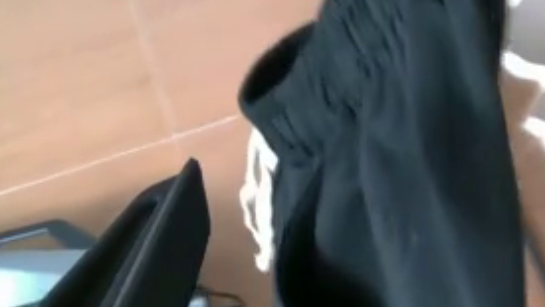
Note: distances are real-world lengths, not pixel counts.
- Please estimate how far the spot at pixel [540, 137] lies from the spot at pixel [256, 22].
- ~0.70 m
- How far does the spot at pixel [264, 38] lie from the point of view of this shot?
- ~1.53 m
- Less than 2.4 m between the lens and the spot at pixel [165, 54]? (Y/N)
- Y
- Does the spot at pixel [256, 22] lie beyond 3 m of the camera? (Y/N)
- N
